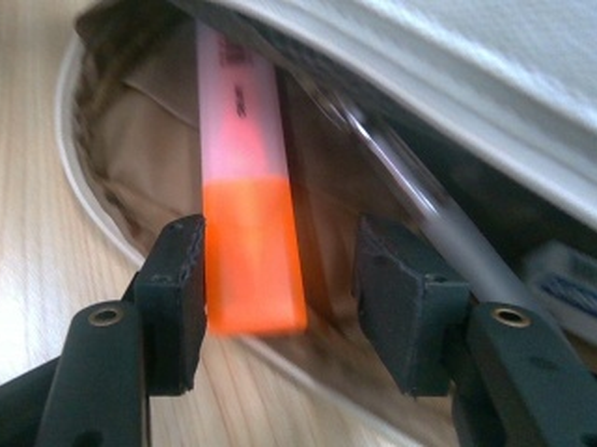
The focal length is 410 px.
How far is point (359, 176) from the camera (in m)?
0.131
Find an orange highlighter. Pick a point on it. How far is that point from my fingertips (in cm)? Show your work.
Where the fingertips would meet: pixel (277, 254), depth ≈ 11.2 cm
Orange highlighter: pixel (252, 265), depth ≈ 9.3 cm
Forward = object depth − fingertip depth = 9.3 − 11.2 = -1.9 cm
Right of the fingertips ≈ -0.7 cm
Down from the fingertips ≈ 0.1 cm
Total distance = √(forward² + right² + down²) = √((-1.9)² + (-0.7)² + 0.1²) = 2.0 cm
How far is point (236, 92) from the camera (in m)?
0.114
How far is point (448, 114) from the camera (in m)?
0.067
